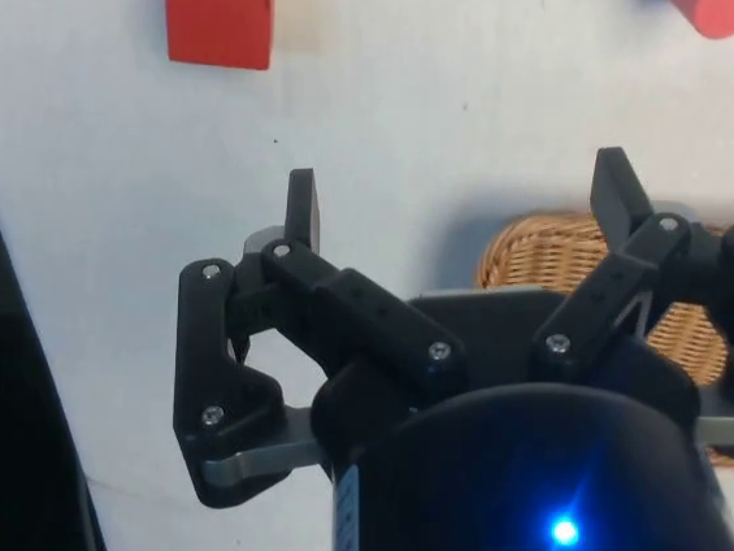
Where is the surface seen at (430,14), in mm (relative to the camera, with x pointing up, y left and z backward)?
(141, -34, -432)

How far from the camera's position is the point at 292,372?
1.926 ft

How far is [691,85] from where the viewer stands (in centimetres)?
46.1

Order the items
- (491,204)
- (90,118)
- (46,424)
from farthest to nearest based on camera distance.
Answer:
(46,424) > (491,204) > (90,118)

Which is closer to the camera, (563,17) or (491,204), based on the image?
(563,17)

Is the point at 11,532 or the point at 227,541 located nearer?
the point at 227,541

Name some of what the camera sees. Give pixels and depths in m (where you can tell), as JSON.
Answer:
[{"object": "red cube", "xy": [217, 12], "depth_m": 0.378}, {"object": "woven wicker basket", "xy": [528, 252]}]

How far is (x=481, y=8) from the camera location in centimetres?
43.1

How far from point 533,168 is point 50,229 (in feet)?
1.013

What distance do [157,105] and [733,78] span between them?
0.331 m

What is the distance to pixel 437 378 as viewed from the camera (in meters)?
0.132

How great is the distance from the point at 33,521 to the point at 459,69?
42.32 inches

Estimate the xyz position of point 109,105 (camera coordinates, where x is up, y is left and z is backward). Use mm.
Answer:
(98, 149, -460)

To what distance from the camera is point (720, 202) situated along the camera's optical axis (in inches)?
20.02

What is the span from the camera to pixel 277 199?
49.8 centimetres

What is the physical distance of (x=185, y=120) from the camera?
46.5 centimetres

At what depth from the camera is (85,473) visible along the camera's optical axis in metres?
0.652

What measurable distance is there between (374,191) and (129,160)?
0.151m
